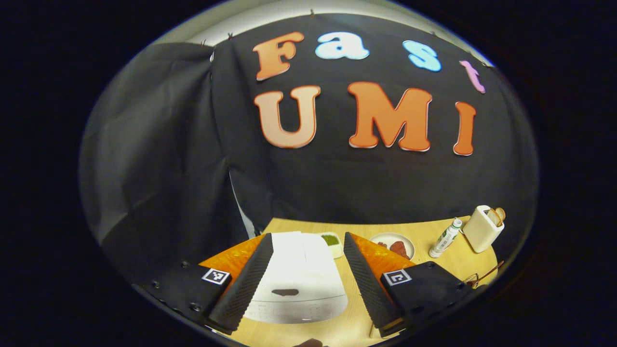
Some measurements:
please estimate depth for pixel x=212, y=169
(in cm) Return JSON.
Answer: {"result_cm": 74.9}
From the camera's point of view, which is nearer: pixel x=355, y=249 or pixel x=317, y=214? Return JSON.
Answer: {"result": "pixel x=355, y=249"}
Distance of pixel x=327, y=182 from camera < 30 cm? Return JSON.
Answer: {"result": false}
